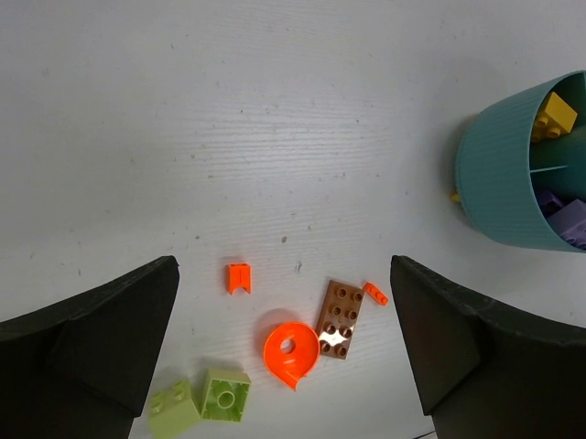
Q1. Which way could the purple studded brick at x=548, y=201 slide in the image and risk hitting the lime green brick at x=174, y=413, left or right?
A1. left

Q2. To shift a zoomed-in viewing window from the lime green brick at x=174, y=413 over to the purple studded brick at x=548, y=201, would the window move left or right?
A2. right

